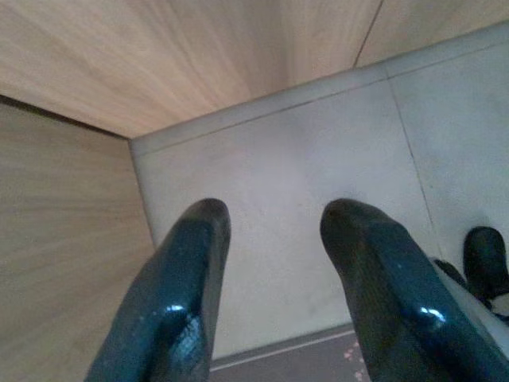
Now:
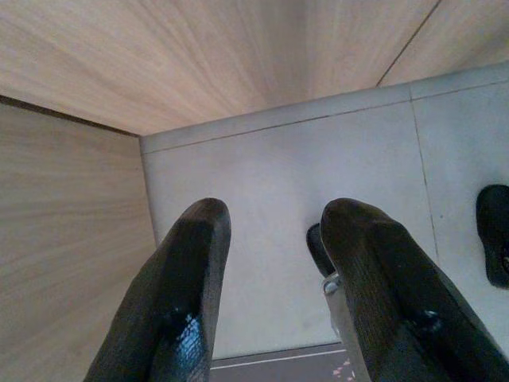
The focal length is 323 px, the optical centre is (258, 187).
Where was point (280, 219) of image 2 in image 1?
[274, 207]
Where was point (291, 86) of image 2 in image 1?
[272, 70]
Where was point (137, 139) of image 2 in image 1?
[127, 142]
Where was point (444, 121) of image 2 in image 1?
[423, 96]
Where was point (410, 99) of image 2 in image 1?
[387, 77]
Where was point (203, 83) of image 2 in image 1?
[186, 69]
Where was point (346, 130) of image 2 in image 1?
[330, 114]
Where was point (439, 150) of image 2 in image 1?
[421, 124]
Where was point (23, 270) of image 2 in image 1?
[21, 263]
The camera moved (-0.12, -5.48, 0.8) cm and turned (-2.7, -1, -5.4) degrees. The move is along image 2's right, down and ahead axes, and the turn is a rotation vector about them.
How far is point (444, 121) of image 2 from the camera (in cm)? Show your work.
Same point in image 1: (423, 96)
Lens distortion: small
Corrected for the turn = (423, 96) rotated by (2.7, 1, 5.4) degrees = (441, 95)
Disparity in y = 95 - 121 = -26 px
Pixels from centre = 95 - 187 = -92 px
Depth = (focal length * move down - pixels from centre * move ahead) / disparity = (323 * (-5.48) - (-92) * 0.8) / (-26) = (-1770.04 - (-73.6)) / (-26) = -1696.44 / (-26) = 65.2 cm
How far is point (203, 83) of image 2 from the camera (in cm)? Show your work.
Same point in image 1: (186, 69)
Lens distortion: small
Corrected for the turn = (186, 69) rotated by (2.7, 1, 5.4) degrees = (203, 46)
Disparity in y = 46 - 83 = -37 px
Pixels from centre = 46 - 187 = -141 px
Depth = (focal length * move down - pixels from centre * move ahead) / disparity = (323 * (-5.48) - (-141) * 0.8) / (-37) = (-1770.04 - (-112.8)) / (-37) = -1657.24 / (-37) = 44.8 cm
